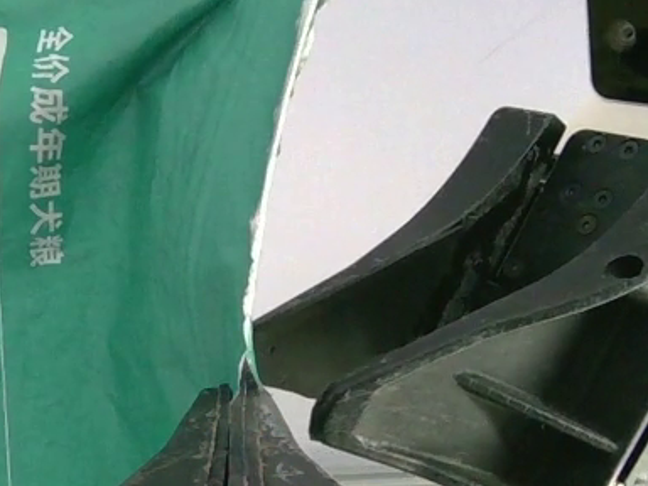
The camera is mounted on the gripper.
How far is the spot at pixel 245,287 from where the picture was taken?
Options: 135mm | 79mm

135mm

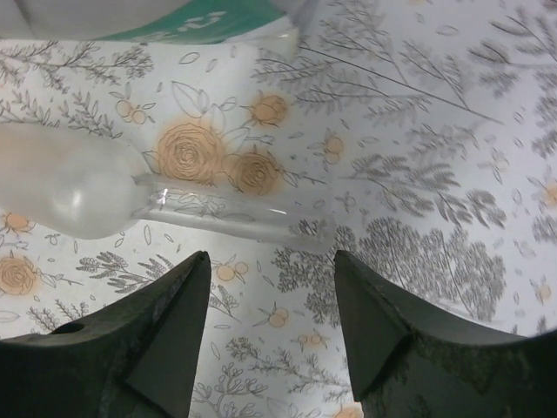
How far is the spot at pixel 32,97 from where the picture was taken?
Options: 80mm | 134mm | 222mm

222mm

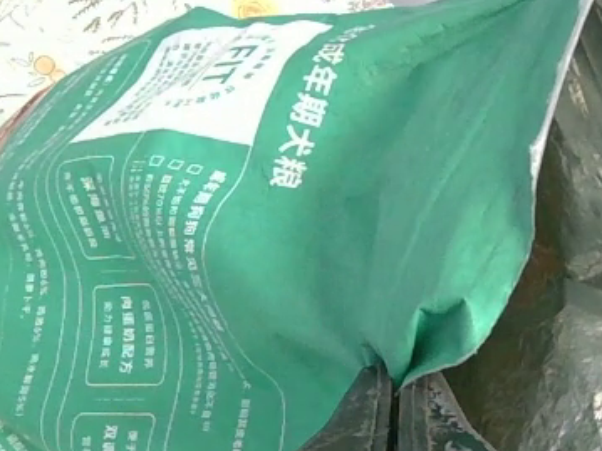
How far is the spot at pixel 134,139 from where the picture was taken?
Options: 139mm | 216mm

216mm

